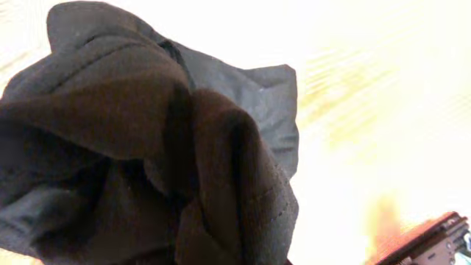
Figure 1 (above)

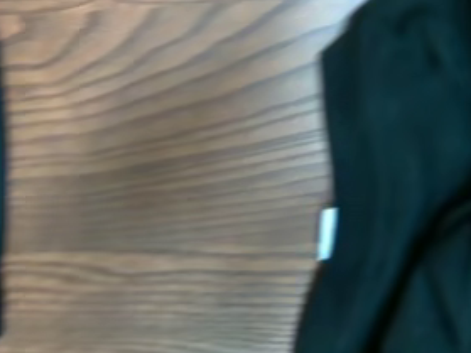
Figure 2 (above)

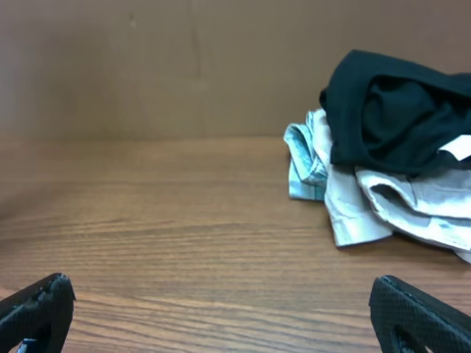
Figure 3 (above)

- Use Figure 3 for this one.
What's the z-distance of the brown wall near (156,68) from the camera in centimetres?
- 56.2 cm
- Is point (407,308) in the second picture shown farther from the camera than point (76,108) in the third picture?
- No
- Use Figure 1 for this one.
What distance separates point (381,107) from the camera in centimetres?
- 32.0 cm
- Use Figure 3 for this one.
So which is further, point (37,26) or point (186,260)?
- Point (37,26)
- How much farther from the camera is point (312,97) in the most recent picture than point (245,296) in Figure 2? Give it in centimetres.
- 29.0 cm
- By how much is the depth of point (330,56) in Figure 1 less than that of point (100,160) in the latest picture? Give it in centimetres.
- 30.2 cm
